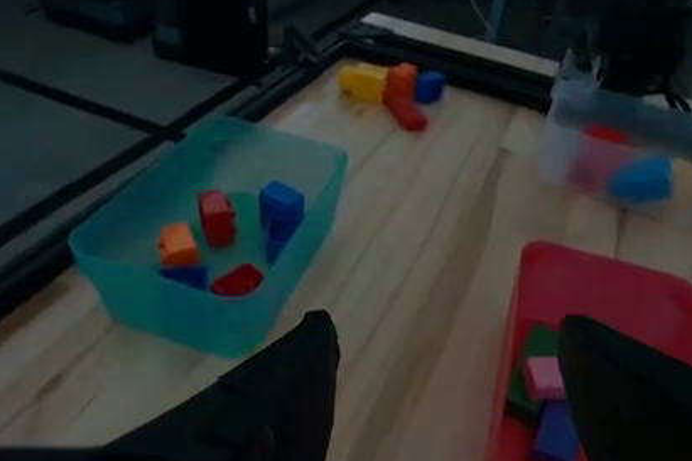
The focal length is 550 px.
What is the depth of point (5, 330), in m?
0.351
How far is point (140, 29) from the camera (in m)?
2.636
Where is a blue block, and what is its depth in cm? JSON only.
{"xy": [556, 446], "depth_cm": 32.4}
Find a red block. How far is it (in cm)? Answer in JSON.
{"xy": [213, 203], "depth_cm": 42.1}
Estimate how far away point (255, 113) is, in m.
0.582
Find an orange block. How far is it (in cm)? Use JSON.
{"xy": [179, 254], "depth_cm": 37.8}
